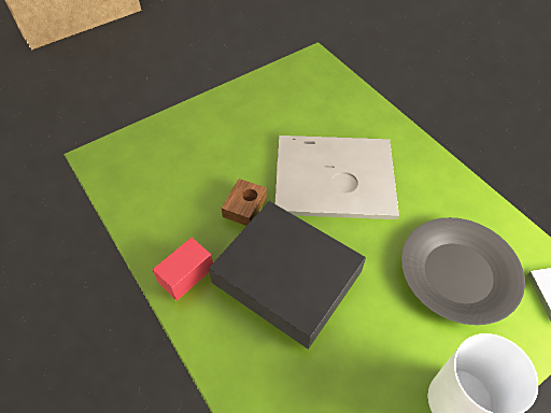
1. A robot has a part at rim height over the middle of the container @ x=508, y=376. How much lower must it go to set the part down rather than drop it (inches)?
5 inches.
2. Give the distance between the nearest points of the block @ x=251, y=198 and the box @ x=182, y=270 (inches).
3 inches.
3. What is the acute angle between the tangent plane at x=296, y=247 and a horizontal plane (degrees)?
0 degrees.
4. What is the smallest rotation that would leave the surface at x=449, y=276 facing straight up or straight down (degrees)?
0 degrees.
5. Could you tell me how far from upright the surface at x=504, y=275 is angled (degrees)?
66 degrees.
